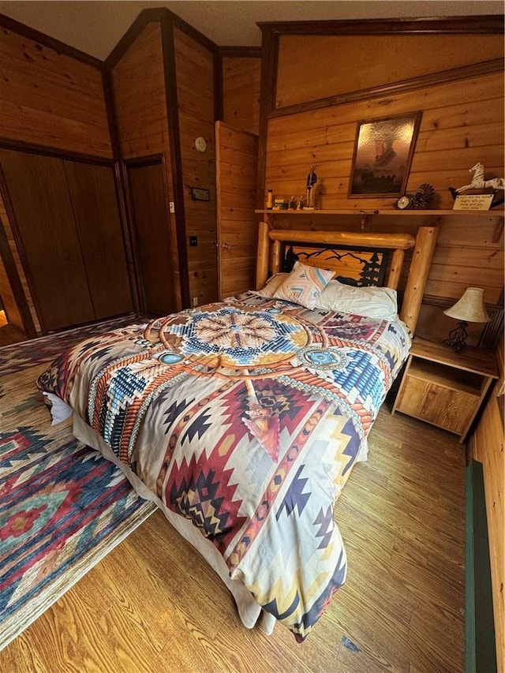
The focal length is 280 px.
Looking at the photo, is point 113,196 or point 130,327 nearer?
point 130,327

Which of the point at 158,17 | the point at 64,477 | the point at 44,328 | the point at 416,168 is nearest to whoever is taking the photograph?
the point at 64,477

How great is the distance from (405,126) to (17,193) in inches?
145

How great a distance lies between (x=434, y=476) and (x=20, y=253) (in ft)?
13.8

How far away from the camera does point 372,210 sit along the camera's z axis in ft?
7.33

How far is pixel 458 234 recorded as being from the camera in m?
2.05

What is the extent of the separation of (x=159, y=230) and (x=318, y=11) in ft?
8.09

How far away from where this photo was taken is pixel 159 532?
1.33 m

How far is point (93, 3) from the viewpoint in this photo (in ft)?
8.13

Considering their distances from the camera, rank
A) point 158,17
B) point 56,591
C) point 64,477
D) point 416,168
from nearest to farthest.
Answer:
point 56,591
point 64,477
point 416,168
point 158,17

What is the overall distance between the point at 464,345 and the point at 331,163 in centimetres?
188

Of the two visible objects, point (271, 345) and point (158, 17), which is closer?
point (271, 345)

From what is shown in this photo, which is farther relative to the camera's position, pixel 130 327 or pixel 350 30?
pixel 350 30

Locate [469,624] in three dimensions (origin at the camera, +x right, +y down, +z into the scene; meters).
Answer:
(0.83, 1.10, 1.05)

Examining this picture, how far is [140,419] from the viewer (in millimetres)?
1180

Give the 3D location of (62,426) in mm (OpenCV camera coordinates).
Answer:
(-1333, 632, 1940)

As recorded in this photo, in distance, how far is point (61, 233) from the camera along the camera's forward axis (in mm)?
3242

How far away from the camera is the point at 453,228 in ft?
6.77

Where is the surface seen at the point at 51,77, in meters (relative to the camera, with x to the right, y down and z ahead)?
(-2.09, -2.69, 2.88)

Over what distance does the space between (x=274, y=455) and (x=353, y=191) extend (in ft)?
7.79

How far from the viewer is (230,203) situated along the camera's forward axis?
2.95 meters

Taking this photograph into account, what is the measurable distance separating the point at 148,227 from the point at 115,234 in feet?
1.65

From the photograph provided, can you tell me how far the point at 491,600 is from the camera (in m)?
1.03
